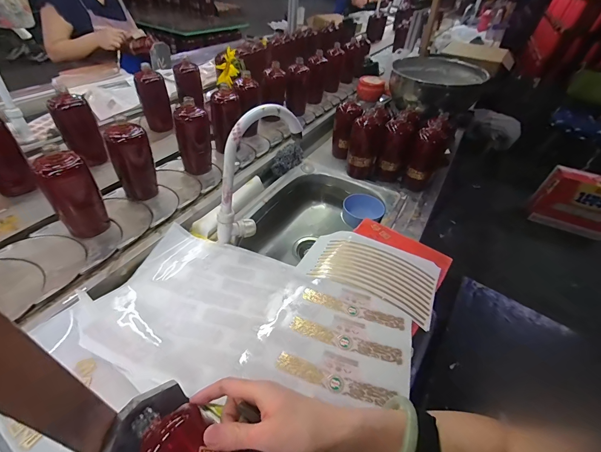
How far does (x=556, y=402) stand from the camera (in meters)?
0.846

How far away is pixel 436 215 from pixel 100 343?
192.6 centimetres

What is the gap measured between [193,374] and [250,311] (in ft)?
0.432

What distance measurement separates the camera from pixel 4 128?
629 millimetres

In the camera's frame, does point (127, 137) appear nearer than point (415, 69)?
Yes

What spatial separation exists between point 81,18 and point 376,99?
54.97 inches

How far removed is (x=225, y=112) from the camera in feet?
2.779

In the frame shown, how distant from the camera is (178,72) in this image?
0.960 metres

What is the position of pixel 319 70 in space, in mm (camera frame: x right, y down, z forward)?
(79, -635, 1209)

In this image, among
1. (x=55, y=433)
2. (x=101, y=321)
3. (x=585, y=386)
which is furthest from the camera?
(x=585, y=386)

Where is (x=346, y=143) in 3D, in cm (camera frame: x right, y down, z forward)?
(14.4, -25.9, 93.0)

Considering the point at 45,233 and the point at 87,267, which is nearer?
the point at 87,267

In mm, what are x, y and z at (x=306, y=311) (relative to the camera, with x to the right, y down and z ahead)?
(11, 155, 536)

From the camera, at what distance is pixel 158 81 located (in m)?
0.898

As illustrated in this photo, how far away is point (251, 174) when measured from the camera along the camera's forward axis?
837 millimetres

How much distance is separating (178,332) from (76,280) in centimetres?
23.4

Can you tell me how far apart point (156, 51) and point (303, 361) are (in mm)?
1426

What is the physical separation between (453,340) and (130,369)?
0.932 m

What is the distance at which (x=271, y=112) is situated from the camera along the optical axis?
54.3 cm

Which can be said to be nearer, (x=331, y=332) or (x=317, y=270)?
(x=331, y=332)

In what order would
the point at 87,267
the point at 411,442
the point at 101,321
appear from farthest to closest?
the point at 87,267 > the point at 101,321 > the point at 411,442

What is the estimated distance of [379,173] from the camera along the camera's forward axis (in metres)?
0.918

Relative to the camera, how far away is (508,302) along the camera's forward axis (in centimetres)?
107.1
